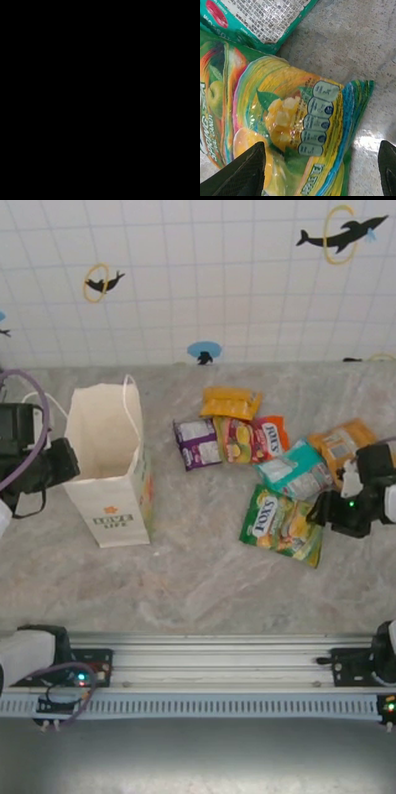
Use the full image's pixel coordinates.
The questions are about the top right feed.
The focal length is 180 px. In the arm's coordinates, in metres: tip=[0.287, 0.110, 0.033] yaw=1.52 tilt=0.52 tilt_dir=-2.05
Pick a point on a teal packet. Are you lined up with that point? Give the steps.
Teal packet: at (257, 5)
Spot straight below the gripper: (322, 150)
Offset right in the picture ≈ -0.039 m
Offset up in the picture ≈ 0.074 m
Picture right, in the arm's axes = (cos(yaw), sin(yaw)) = (cos(1.52), sin(1.52)) = (0.051, 0.999)
Picture up, in the arm's axes = (-sin(yaw), cos(yaw)) = (-0.999, 0.051)
Move = offset right · picture right + offset up · picture up = -0.039 · (0.051, 0.999) + 0.074 · (-0.999, 0.051) = (-0.076, -0.035) m
New position = tip + move = (0.287, 0.110) + (-0.076, -0.035) = (0.211, 0.075) m
Length of the move = √((-0.076)² + (-0.035)²) = 0.084 m
Lined up (within 0.02 m)? 0.084 ≥ 0.02, so no
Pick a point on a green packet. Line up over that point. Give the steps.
Green packet: at (280, 126)
Spot straight below the gripper: (322, 150)
Offset right in the picture ≈ -0.016 m
Offset up in the picture ≈ 0.016 m
Picture right, in the arm's axes = (cos(yaw), sin(yaw)) = (cos(1.52), sin(1.52)) = (0.051, 0.999)
Picture up, in the arm's axes = (-sin(yaw), cos(yaw)) = (-0.999, 0.051)
Move = offset right · picture right + offset up · picture up = -0.016 · (0.051, 0.999) + 0.016 · (-0.999, 0.051) = (-0.017, -0.015) m
New position = tip + move = (0.287, 0.110) + (-0.017, -0.015) = (0.270, 0.095) m
Length of the move = √((-0.017)² + (-0.015)²) = 0.023 m
Lined up before moving (within 0.02 m)? 0.023 ≥ 0.02, so no
